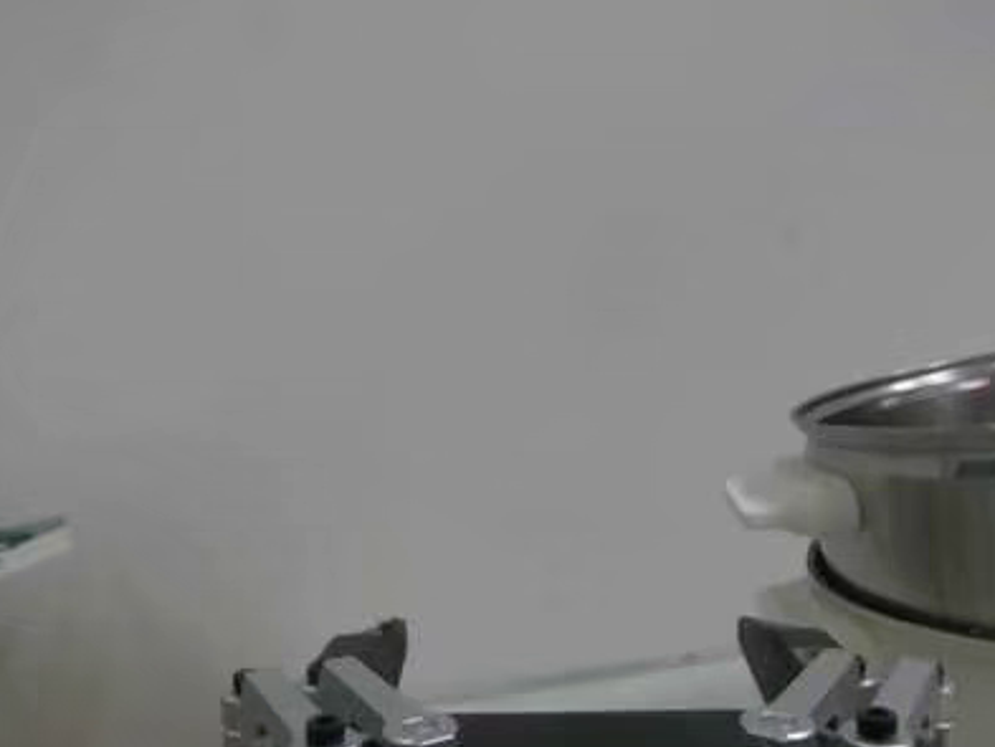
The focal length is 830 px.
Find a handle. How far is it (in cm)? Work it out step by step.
Pixel: (791, 497)
Endpoints: (727, 496), (854, 496)
Apparent size = 854 - 727 = 127 px
True size ≈ 5.4 cm
Depth = focal length × true size / apparent size = 830 × 5.4 / 127 = 35.3 cm
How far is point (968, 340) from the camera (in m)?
0.64
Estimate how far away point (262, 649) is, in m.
0.72
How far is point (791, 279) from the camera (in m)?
0.65
